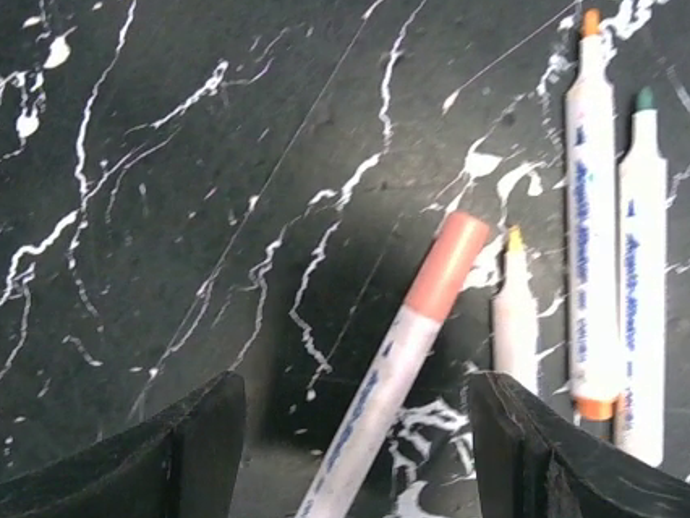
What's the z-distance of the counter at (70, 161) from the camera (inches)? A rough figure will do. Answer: 8
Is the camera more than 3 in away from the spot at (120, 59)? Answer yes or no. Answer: yes
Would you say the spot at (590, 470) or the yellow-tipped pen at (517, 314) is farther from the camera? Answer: yellow-tipped pen at (517, 314)
